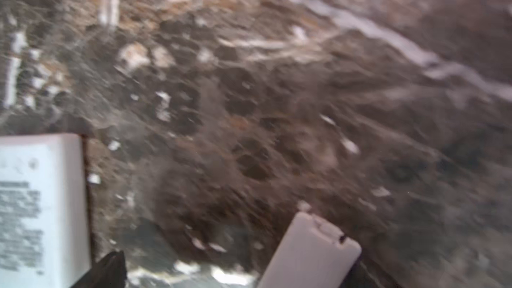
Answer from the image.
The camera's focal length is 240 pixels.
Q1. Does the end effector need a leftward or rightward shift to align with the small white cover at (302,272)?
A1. right

